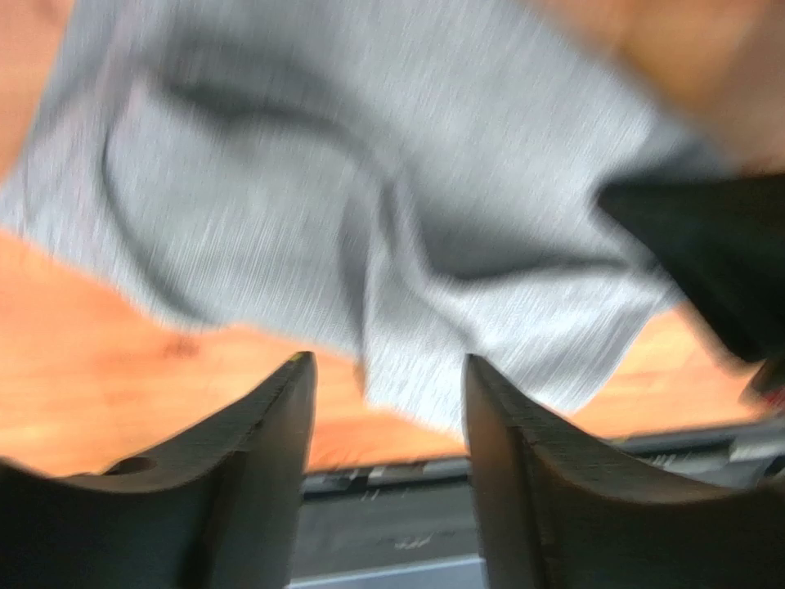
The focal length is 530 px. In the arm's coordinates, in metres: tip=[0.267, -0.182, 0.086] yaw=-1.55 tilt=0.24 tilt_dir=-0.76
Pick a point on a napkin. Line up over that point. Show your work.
Napkin: pixel (353, 209)
Where the gripper would land: (362, 240)
Offset right in the picture ≈ -0.003 m
Offset up in the picture ≈ 0.012 m
Picture right, in the arm's axes = (cos(yaw), sin(yaw)) = (cos(-1.55), sin(-1.55)) = (0.021, -1.000)
Picture up, in the arm's axes = (-sin(yaw), cos(yaw)) = (1.000, 0.021)
Move = offset right * picture right + offset up * picture up = -0.003 * (0.021, -1.000) + 0.012 * (1.000, 0.021) = (0.012, 0.003) m
Target = tip + move = (0.267, -0.182) + (0.012, 0.003) = (0.279, -0.179) m
Length of the move = sqrt(0.012^2 + 0.003^2) = 0.012 m
Lined up before the move (within 0.02 m)? 0.012 < 0.02, so yes
